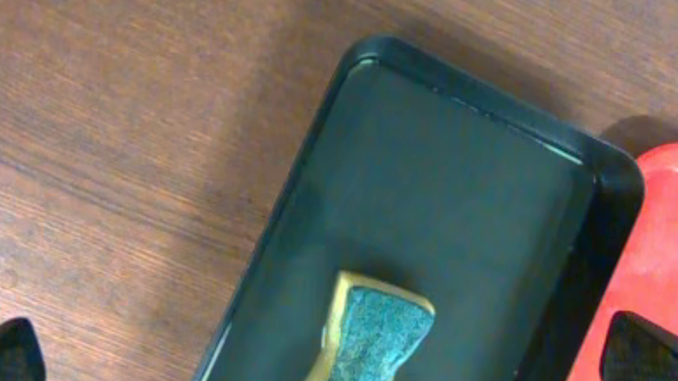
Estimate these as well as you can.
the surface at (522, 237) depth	35.4 cm.
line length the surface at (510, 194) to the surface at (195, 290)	19.6 cm.
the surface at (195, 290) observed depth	33.3 cm.
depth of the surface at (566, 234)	35.7 cm.
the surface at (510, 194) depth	35.1 cm.
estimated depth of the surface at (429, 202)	34.5 cm.
